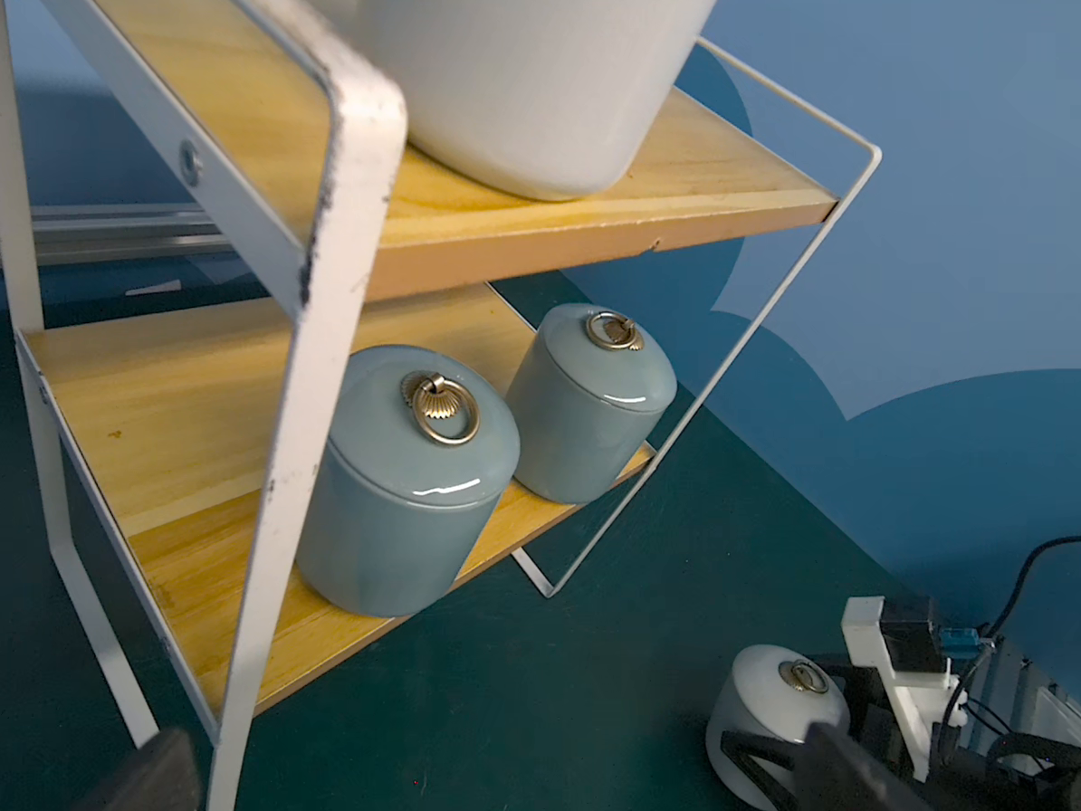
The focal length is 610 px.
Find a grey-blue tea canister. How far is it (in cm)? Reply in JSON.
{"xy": [592, 386], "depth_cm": 27.3}
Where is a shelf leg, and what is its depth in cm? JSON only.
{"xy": [532, 567], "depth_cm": 48.5}
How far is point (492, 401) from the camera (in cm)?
22.6
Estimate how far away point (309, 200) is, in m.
0.101
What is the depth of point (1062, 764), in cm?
32.6
